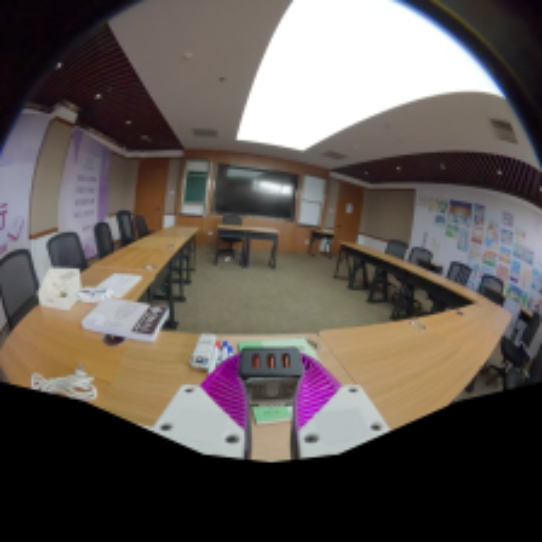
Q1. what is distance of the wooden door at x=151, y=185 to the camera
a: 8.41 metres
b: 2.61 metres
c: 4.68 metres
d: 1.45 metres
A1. c

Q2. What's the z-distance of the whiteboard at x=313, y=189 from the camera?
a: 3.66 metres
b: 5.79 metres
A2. b

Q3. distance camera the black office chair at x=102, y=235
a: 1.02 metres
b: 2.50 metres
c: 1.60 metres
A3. c

